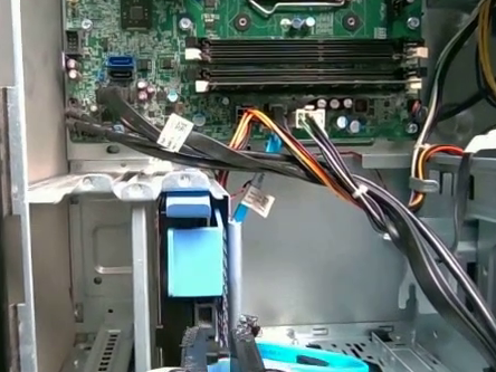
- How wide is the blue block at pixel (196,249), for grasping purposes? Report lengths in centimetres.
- 2.1 cm
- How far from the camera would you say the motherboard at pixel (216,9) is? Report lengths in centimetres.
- 29.7 cm
